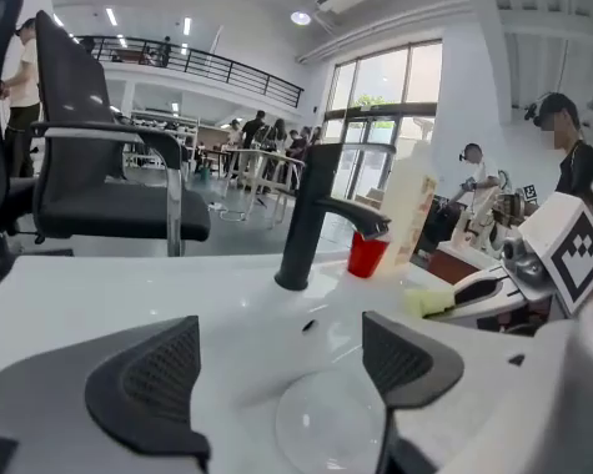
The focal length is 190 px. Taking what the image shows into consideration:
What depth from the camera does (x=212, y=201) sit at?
2.38m

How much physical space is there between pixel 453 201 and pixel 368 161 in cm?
269.6

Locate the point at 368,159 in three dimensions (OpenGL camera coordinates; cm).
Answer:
(183.6, 193.0, -436.6)

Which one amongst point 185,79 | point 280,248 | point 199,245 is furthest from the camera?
point 185,79

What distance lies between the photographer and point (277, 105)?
17.286 feet

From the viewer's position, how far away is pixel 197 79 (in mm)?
3670

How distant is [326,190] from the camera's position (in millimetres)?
203

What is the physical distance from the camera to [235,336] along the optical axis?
0.16m

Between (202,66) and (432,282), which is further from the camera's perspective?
(202,66)

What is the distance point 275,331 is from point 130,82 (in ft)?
20.25

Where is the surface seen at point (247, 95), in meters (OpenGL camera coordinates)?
(-1.396, 4.232, -4.635)

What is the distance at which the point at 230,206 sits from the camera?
237.8 centimetres

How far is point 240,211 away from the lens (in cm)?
225.6

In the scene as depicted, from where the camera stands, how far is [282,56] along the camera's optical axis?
457.8 centimetres

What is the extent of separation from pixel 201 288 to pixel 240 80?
648.7 centimetres

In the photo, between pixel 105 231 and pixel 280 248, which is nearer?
pixel 105 231

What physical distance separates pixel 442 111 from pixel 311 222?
167.34 inches

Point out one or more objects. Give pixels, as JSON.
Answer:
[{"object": "plate", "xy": [341, 440]}]
